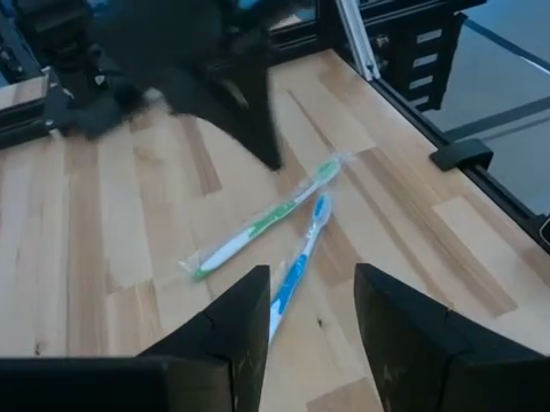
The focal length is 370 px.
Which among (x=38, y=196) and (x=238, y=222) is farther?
(x=38, y=196)

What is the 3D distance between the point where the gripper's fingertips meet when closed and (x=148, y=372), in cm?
7.8

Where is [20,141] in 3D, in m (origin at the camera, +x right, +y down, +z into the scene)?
(-0.345, -0.088, 0.506)

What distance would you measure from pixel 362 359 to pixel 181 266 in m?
0.18

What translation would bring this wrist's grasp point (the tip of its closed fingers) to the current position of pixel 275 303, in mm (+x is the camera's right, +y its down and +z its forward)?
(-11, 60, 194)

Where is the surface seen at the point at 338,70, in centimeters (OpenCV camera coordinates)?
(9.1, -19.3, 52.8)

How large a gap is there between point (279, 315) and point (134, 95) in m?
0.19

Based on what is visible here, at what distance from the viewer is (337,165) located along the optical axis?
0.40 meters

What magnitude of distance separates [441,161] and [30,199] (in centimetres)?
45.9

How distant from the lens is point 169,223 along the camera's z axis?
0.38 m

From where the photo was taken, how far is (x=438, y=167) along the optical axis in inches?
14.97

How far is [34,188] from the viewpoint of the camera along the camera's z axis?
0.44m

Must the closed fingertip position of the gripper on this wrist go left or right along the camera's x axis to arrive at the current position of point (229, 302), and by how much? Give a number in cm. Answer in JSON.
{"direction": "left", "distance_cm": 2.2}

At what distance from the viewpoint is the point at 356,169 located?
0.39 metres

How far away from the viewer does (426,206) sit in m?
0.35

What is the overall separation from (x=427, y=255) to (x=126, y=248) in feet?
0.92

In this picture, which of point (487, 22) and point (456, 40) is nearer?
point (456, 40)

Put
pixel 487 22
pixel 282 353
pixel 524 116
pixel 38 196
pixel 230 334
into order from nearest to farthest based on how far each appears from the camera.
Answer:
pixel 230 334 < pixel 282 353 < pixel 38 196 < pixel 524 116 < pixel 487 22

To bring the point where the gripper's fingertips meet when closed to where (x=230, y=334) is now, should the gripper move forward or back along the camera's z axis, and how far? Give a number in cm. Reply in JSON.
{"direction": "back", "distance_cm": 4.5}

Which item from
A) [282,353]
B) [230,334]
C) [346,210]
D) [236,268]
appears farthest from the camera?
[346,210]

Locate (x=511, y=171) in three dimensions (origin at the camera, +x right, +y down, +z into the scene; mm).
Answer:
(963, -142, 1479)

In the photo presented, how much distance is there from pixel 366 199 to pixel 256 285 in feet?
0.96

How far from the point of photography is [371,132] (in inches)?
16.97

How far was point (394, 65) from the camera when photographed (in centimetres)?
62.4

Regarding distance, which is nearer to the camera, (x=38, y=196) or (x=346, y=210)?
(x=346, y=210)

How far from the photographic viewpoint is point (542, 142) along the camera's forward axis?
1.56 m

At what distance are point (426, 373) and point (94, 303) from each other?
1.074 ft
